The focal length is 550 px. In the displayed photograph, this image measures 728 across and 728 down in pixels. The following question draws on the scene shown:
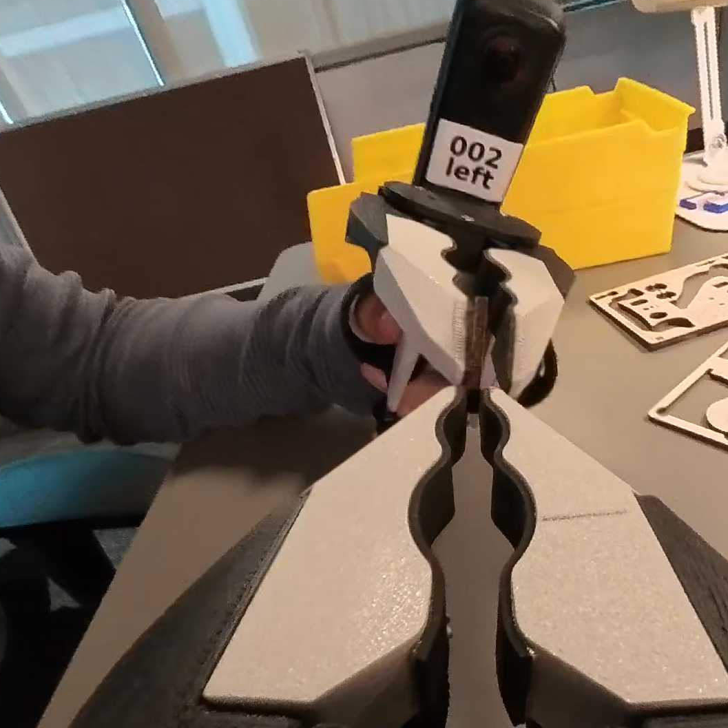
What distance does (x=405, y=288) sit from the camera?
170 millimetres

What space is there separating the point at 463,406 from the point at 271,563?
59 millimetres

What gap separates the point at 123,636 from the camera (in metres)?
0.26

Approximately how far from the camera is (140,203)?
2.93 metres

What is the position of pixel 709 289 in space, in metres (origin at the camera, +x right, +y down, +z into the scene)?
(0.238, -0.051, 0.351)

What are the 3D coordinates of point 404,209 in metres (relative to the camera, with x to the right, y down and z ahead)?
(0.020, -0.060, 0.238)

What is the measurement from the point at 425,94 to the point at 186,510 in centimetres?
275.7

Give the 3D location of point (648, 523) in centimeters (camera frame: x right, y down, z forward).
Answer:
(4.6, 2.6, 7.9)

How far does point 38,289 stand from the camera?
387 mm

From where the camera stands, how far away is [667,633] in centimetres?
6.1

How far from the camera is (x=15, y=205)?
117.87 inches

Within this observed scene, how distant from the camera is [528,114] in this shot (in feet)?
0.80

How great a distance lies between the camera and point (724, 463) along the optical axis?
0.22 meters

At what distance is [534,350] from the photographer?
157 mm
